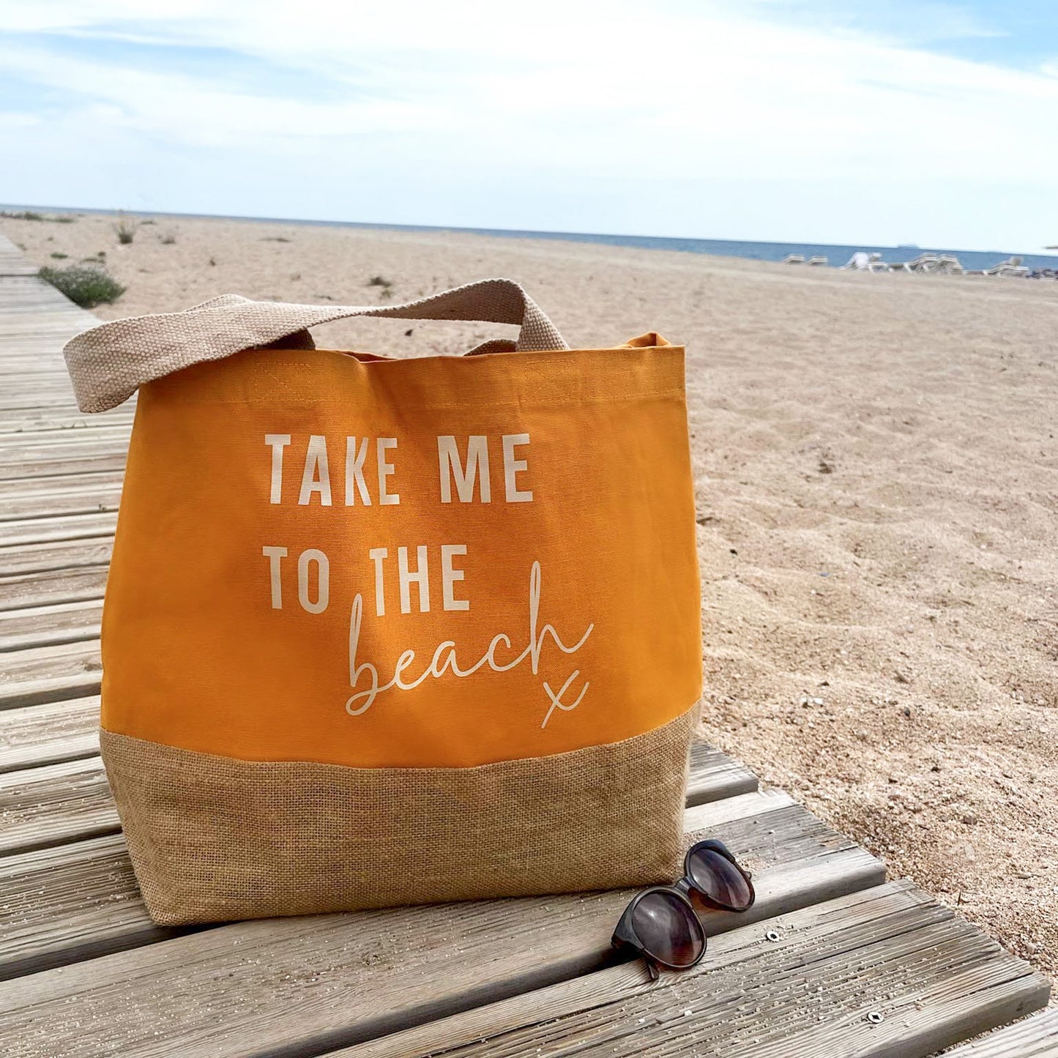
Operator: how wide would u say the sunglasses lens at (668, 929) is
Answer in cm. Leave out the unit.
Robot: 5.7
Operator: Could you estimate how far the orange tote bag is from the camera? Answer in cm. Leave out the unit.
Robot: 97.2
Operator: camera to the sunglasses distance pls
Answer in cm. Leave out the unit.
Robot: 97.8
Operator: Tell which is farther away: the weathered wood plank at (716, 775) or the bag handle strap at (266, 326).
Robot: weathered wood plank
